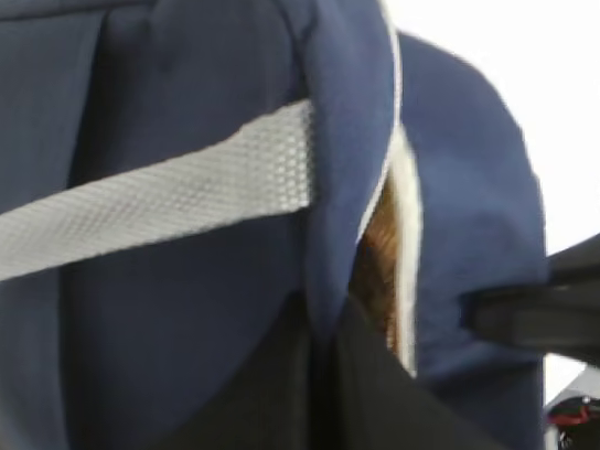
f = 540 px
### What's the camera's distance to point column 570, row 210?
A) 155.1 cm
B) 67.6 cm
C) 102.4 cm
B

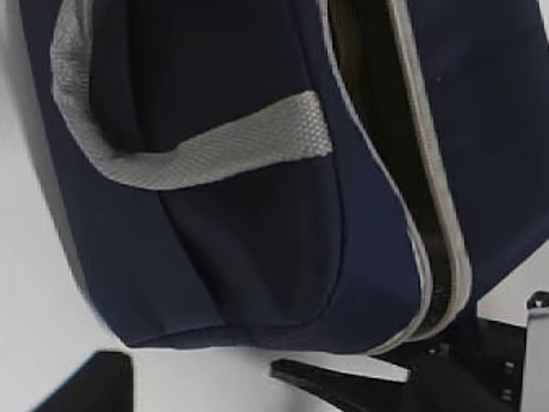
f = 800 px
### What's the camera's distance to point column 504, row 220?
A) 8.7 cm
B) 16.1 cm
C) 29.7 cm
C

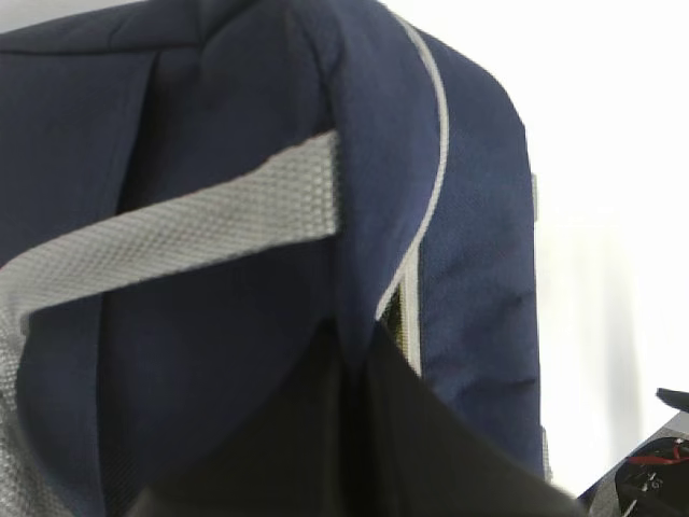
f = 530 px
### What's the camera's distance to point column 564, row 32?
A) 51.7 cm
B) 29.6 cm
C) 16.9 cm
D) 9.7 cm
A

